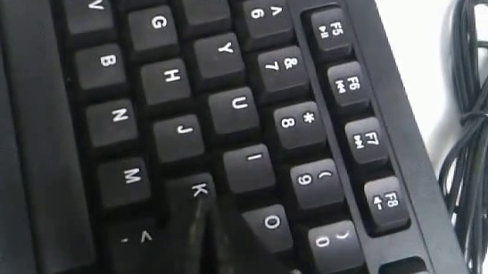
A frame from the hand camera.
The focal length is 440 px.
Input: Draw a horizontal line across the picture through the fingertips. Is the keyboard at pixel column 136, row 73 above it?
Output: Yes.
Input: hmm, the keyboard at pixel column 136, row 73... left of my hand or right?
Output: Left.
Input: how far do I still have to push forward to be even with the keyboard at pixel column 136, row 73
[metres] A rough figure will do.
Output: 0.04 m.
